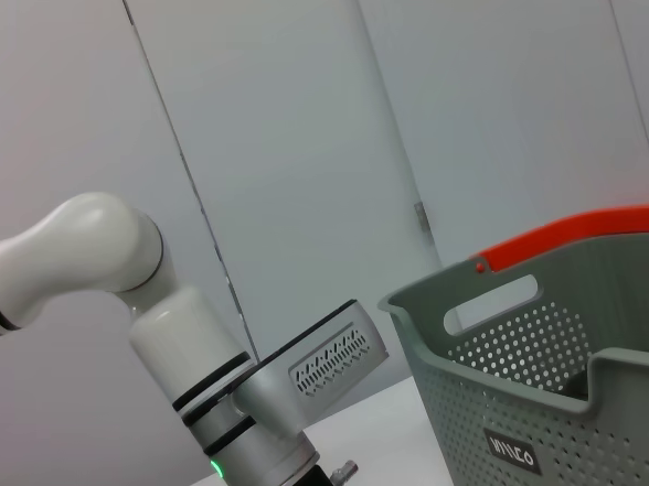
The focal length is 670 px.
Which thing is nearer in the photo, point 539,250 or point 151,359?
point 151,359

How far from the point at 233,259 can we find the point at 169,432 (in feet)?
0.834

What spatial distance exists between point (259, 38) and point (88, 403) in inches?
21.50

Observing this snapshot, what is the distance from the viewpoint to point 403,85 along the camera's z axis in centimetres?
90.6

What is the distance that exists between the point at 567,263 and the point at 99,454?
65.5 cm

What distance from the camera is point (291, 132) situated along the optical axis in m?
0.940

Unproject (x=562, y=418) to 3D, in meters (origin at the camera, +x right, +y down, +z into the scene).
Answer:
(0.136, 0.100, 0.381)

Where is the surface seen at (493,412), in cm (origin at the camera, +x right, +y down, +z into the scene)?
(11.4, 11.5, 44.9)

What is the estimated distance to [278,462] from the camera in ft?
1.454

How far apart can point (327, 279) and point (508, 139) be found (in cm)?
33.7

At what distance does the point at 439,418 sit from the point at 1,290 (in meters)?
0.346

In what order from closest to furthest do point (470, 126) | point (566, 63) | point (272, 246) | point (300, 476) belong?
point (300, 476) < point (566, 63) < point (470, 126) < point (272, 246)

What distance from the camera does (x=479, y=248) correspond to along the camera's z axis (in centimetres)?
88.0

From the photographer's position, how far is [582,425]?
37.0 cm

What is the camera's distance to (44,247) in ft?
1.529

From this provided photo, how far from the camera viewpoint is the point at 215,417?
0.448 meters

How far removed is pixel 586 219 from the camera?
2.148ft

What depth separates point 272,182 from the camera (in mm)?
940

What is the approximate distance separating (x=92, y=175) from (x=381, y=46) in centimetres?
42.4

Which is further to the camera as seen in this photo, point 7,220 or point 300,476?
point 7,220

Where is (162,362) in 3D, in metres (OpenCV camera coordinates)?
(-0.111, 0.082, 0.465)

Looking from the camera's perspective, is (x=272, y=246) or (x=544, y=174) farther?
(x=272, y=246)

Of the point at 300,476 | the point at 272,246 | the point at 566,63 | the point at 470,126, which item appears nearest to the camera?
the point at 300,476
